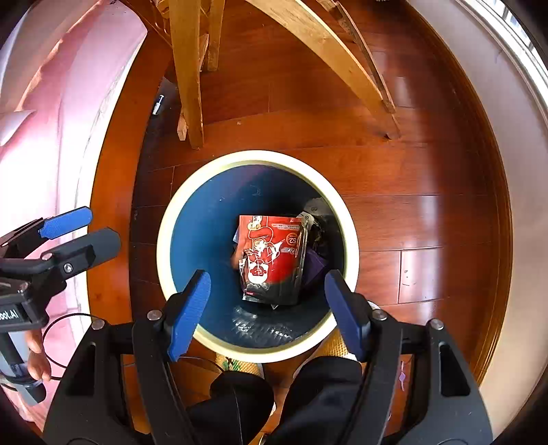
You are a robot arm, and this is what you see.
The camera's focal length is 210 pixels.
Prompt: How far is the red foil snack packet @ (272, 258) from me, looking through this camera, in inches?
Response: 14.5 in

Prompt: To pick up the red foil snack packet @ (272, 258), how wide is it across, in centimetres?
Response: 12.6 cm

